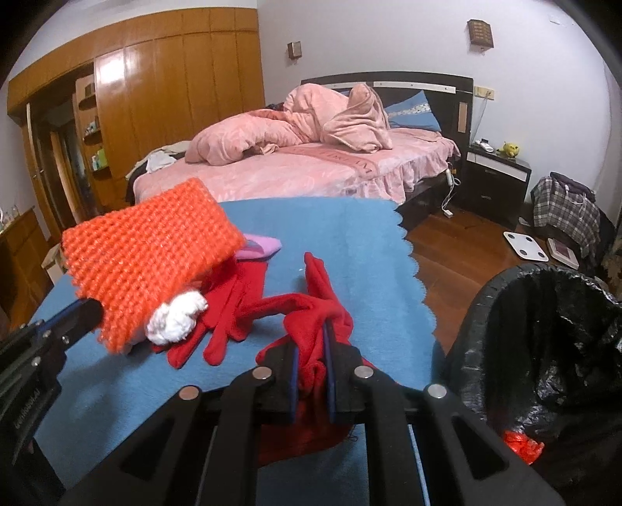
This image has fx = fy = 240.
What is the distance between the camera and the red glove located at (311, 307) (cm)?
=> around 11.8 cm
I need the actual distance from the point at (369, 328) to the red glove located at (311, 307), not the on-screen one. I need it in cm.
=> around 8.3 cm
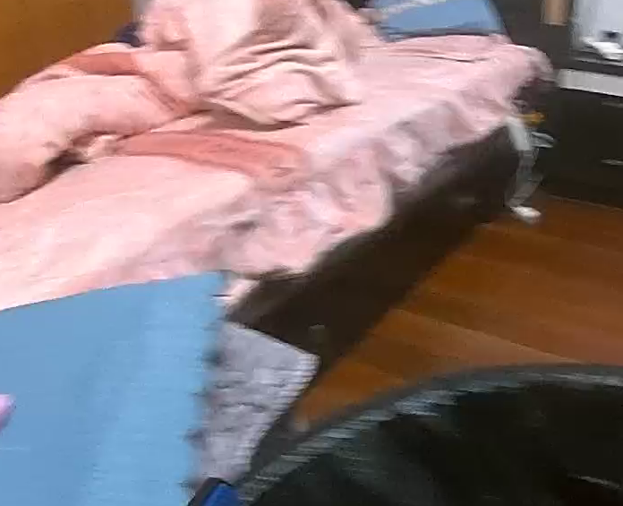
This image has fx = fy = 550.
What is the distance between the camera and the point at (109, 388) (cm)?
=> around 36.1 cm
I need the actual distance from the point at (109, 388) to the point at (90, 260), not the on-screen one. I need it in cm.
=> around 39.8 cm
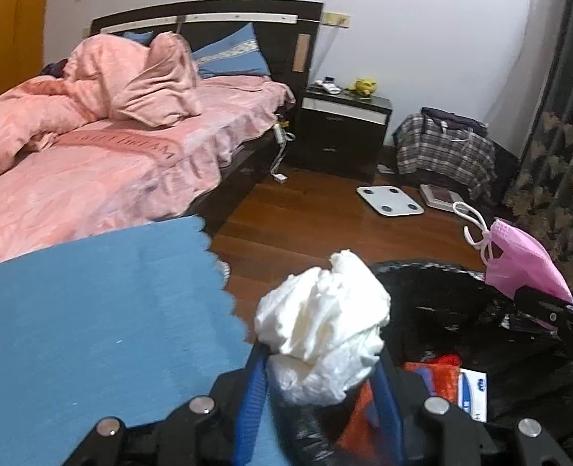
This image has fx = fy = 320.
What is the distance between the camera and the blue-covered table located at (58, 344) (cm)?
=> around 24.5 cm
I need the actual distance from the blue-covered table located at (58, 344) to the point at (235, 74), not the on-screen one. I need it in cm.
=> around 179.7 cm
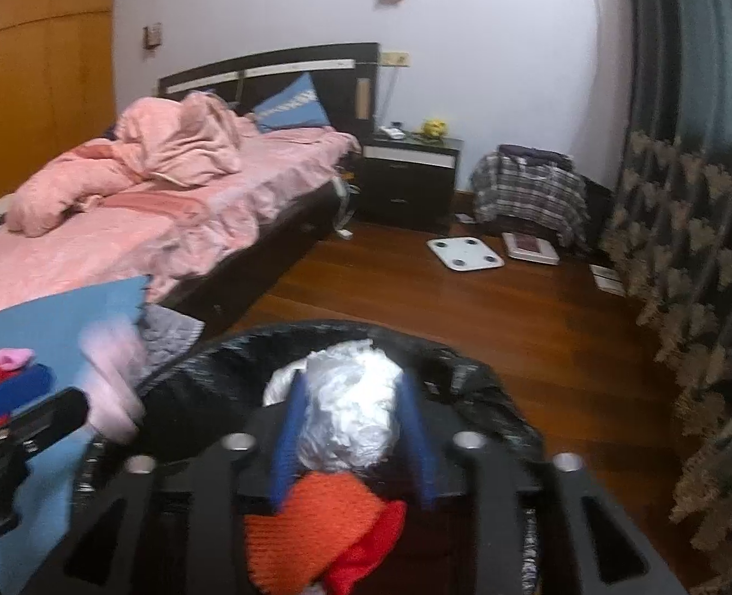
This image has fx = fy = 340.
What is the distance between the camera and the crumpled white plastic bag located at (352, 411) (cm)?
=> around 10.0 cm
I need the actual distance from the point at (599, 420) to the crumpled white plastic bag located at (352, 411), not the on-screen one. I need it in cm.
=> around 107.4 cm
